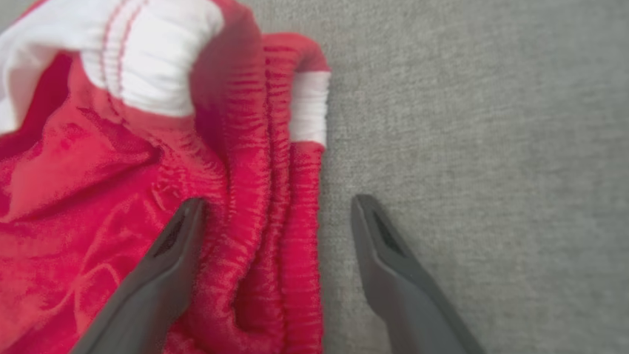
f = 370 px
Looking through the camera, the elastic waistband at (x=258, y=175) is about 90 mm away.
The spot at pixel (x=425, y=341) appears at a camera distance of 67 mm.
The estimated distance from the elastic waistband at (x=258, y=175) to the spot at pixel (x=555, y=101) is 66 mm.
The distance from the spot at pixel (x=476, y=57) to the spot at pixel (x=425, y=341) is 62 mm.
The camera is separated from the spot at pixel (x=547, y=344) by 75 mm.
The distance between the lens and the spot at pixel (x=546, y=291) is 76 mm.
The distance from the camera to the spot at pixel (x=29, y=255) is 103 mm.
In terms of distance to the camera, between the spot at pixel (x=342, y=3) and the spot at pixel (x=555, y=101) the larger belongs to the spot at pixel (x=342, y=3).
